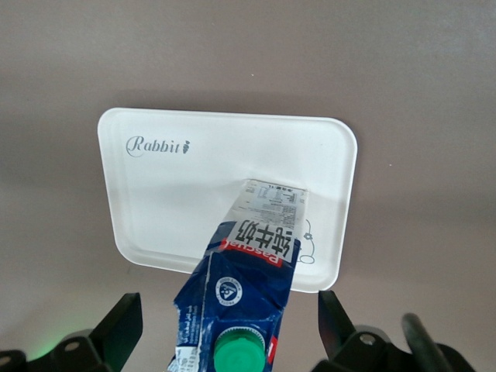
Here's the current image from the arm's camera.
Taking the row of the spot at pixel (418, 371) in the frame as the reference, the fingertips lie above it.
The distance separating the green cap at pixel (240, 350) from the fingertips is 1.2 in.
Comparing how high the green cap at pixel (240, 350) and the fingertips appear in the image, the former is lower.
